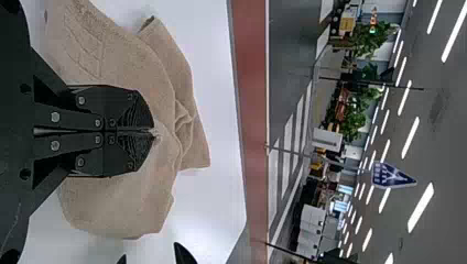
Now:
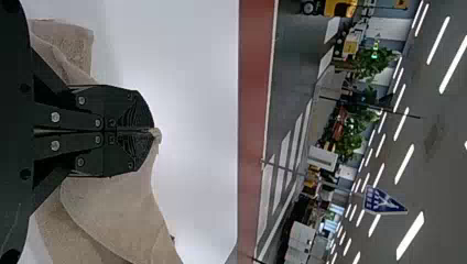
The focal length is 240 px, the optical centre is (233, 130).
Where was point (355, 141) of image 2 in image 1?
[358, 120]
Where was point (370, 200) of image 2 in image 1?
[378, 175]
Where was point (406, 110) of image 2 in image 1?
[409, 83]
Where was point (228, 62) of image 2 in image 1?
[219, 31]
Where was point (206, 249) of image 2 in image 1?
[216, 228]
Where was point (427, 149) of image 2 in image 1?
[433, 119]
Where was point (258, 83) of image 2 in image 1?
[255, 67]
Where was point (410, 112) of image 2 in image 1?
[413, 85]
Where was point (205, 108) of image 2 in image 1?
[199, 81]
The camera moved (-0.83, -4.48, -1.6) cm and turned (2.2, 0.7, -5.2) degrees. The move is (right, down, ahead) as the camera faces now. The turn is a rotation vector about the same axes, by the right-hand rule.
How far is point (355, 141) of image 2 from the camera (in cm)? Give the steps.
In image 1: (358, 120)
Lens distortion: small
Corrected for the turn = (358, 120) rotated by (-2.2, -0.7, 5.2) degrees = (354, 140)
Parallax in x = 354 - 355 = -1 px, too small to triangulate
Depth: about 1062.8 cm
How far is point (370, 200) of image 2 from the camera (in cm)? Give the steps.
In image 1: (378, 175)
Lens distortion: small
Corrected for the turn = (378, 175) rotated by (-2.2, -0.7, 5.2) degrees = (370, 197)
Parallax in y = 197 - 200 = -3 px, too small to triangulate
Depth: about 308.8 cm
